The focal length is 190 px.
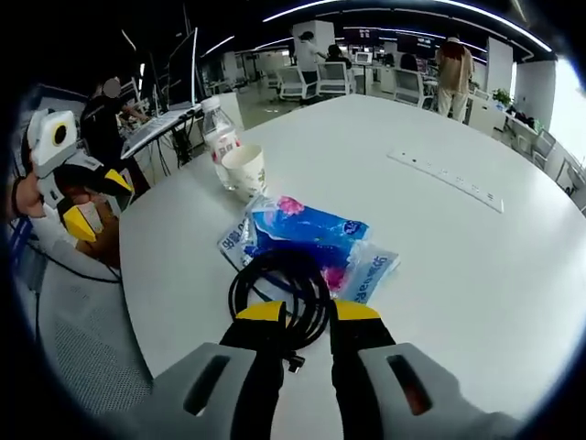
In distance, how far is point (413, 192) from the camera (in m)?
0.29

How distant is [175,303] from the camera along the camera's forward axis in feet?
0.64

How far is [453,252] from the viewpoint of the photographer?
0.661 feet

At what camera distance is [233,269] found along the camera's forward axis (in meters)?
0.23

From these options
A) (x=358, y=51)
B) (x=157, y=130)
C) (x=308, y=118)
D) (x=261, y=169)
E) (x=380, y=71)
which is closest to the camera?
(x=261, y=169)

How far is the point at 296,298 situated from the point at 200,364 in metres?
0.15

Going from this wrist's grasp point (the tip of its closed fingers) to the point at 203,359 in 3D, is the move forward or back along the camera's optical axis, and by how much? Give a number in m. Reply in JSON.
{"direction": "back", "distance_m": 0.083}

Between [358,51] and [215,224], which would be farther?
[358,51]

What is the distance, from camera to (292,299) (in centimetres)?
18.7

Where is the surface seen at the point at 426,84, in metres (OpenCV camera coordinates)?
(1.662, -1.718, 1.751)

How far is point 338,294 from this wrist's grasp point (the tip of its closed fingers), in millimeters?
62

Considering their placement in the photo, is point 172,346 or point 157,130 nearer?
point 172,346

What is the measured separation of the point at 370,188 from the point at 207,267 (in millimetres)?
282

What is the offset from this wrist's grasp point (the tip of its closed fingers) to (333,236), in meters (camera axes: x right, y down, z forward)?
(0.021, -0.031, 0.066)

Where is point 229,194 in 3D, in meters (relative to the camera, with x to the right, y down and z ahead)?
(-0.136, -0.034, 0.345)

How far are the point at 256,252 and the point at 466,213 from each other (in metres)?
0.34

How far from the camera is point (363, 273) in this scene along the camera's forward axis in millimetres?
190

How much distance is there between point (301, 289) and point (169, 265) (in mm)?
211

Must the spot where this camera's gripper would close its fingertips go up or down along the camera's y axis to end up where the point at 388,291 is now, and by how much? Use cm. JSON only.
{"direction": "down", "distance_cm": 3.1}

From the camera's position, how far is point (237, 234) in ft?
0.83

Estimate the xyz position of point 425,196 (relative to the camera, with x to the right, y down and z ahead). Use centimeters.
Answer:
(21.2, -2.8, 28.4)

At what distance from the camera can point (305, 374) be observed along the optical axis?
0.444 feet

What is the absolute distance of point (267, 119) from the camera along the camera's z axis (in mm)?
2961

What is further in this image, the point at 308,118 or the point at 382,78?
the point at 382,78

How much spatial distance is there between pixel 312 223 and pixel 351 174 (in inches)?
6.15

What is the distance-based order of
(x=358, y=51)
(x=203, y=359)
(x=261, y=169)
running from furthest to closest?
(x=358, y=51) > (x=261, y=169) > (x=203, y=359)

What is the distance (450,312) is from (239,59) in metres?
6.60
